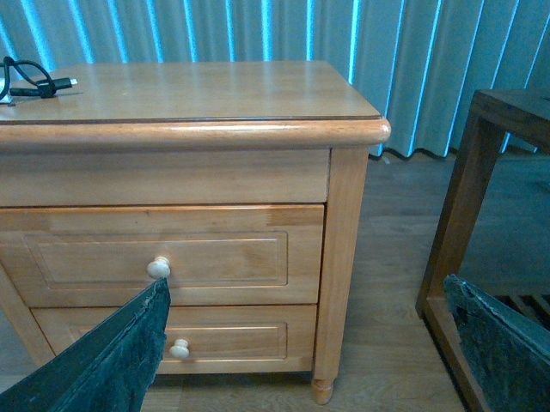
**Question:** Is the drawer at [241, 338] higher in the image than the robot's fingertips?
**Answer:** No

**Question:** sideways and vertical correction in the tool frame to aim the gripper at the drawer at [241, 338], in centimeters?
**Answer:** Left: 5.6 cm and down: 32.4 cm

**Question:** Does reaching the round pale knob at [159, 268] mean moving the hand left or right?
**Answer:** Left

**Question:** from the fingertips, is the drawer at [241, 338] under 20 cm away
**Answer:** No

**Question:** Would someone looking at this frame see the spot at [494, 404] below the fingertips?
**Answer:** Yes

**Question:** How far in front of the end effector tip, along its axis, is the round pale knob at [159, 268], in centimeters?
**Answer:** Around 22.6 cm

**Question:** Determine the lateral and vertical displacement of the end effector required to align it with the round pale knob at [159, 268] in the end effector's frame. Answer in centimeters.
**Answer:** Left: 14.1 cm and down: 18.1 cm

